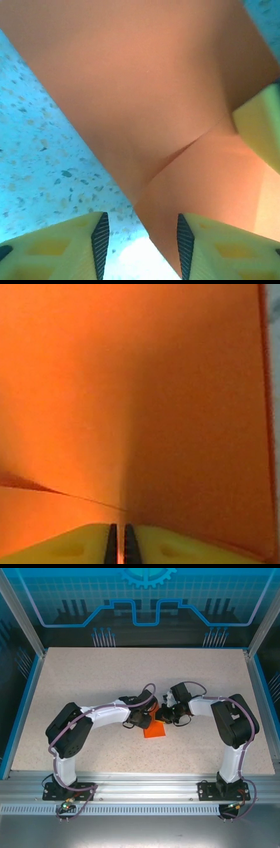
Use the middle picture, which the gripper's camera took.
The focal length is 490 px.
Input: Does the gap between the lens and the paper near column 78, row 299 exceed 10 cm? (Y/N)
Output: N.
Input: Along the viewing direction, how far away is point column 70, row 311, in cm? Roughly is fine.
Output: 8 cm.
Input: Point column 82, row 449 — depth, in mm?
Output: 96 mm.
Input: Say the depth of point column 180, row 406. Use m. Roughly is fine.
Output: 0.08 m.
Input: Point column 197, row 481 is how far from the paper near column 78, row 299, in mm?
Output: 36 mm.
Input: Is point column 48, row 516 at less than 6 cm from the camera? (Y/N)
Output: N.
